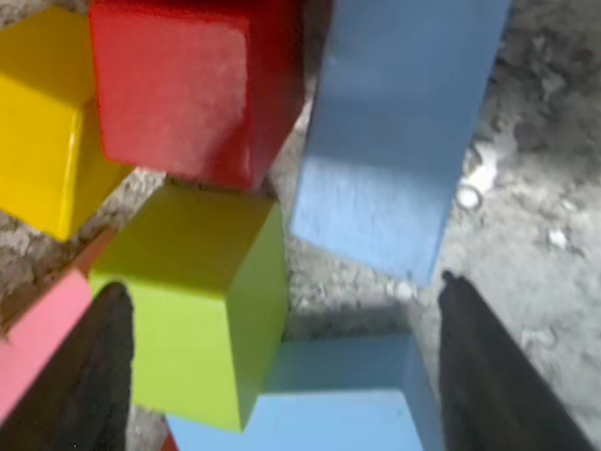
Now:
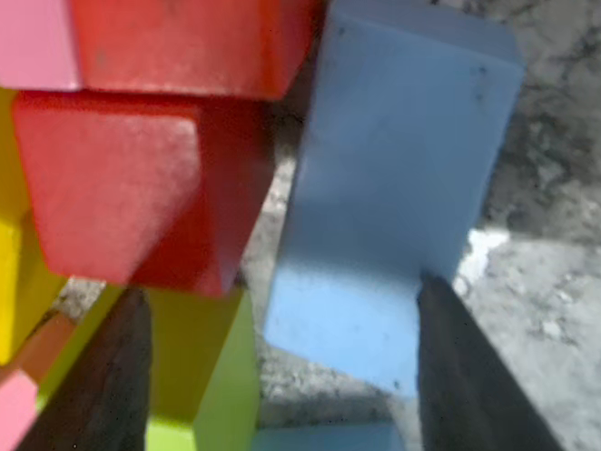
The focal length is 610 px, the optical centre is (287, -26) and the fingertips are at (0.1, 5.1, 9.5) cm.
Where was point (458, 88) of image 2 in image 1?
out of view
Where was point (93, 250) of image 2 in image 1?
[146, 140]
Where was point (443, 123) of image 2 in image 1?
[447, 20]
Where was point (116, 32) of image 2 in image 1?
out of view
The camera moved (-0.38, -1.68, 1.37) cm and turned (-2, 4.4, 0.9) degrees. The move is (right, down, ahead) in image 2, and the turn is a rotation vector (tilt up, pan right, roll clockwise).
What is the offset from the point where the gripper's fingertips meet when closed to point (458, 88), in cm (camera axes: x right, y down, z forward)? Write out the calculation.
In image 1: out of view, so can't triangulate
Depth by eye: about 8.6 cm
Right of the camera = (x - centre x) * depth / focal length = (458 - 287) * 8.6 / 610 = 2.4 cm
Down from the camera = (y - centre y) * depth / focal length = (88 - (-26)) * 8.6 / 610 = 1.6 cm
From the fingertips = (right, down, depth) - fingertips = (2.4, 1.6, 8.6) - (0.1, 5.1, 9.5) = (2.3, -3.5, -0.9) cm
Is that point where the fingertips would close? no
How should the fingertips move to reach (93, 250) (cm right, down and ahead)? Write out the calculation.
In image 1: (146, 140)
Lens distortion: small
Without the rotation = (146, 140) rotated by (2, -4.4, -0.9) degrees = (100, 123)
Shift in y = 123 - 250 = -127 px
Pixels from centre = 123 - (-26) = 149 px
Depth = (focal length * move down - pixels from centre * move ahead) / shift = (610 * (-1.68) - 149 * 1.37) / (-127) = (-1024.8 - 204.13) / (-127) = -1228.93 / (-127) = 9.7 cm
Right of the camera: about -3.1 cm
Down from the camera: about 4.1 cm
From the fingertips = (right, down, depth) - fingertips = (-3.1, 4.1, 9.7) - (0.1, 5.1, 9.5) = (-3.2, -1.0, 0.2) cm
Is that point where the fingertips would close? maybe
